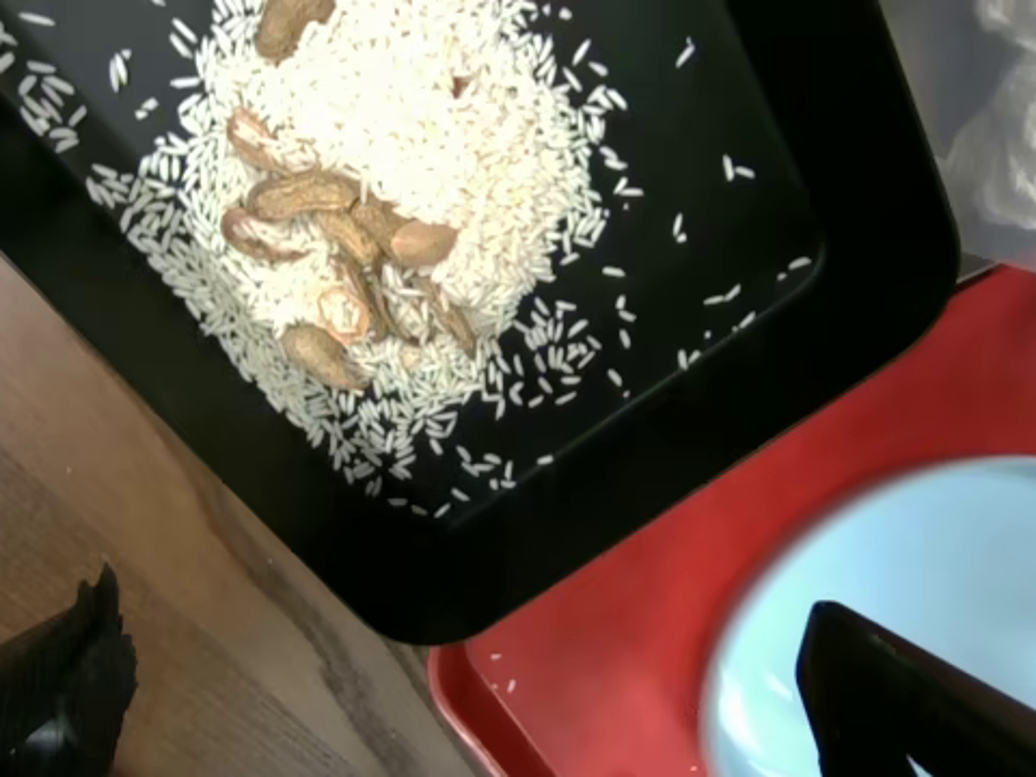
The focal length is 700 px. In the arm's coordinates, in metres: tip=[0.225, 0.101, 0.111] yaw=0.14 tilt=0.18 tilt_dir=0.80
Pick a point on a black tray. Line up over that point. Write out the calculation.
Black tray: pixel (793, 98)
Where the gripper would land: (405, 369)
Offset right in the picture ≈ 0.107 m
Offset up in the picture ≈ 0.076 m
Picture right, in the arm's axes = (cos(yaw), sin(yaw)) = (cos(0.14), sin(0.14)) = (0.990, 0.140)
Picture up, in the arm's axes = (-sin(yaw), cos(yaw)) = (-0.140, 0.990)
Move = offset right × picture right + offset up × picture up = 0.107 × (0.990, 0.140) + 0.076 × (-0.140, 0.990) = (0.095, 0.090) m
Target = tip + move = (0.225, 0.101) + (0.095, 0.090) = (0.320, 0.191) m
Distance to move = √(0.095² + 0.090²) = 0.131 m
Lined up before the move (within 0.02 m)? 0.131 ≥ 0.02, so no
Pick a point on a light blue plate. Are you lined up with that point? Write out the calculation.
Light blue plate: pixel (989, 553)
Where the gripper would land: (405, 369)
Offset right in the picture ≈ 0.225 m
Offset up in the picture ≈ -0.084 m
Picture right, in the arm's axes = (cos(yaw), sin(yaw)) = (cos(0.14), sin(0.14)) = (0.990, 0.140)
Picture up, in the arm's axes = (-sin(yaw), cos(yaw)) = (-0.140, 0.990)
Move = offset right × picture right + offset up × picture up = 0.225 × (0.990, 0.140) + (-0.084) × (-0.140, 0.990) = (0.235, -0.052) m
Target = tip + move = (0.225, 0.101) + (0.235, -0.052) = (0.460, 0.049) m
Distance to move = √(0.235² + (-0.052)²) = 0.241 m
Lined up (within 0.02 m)? 0.241 ≥ 0.02, so no
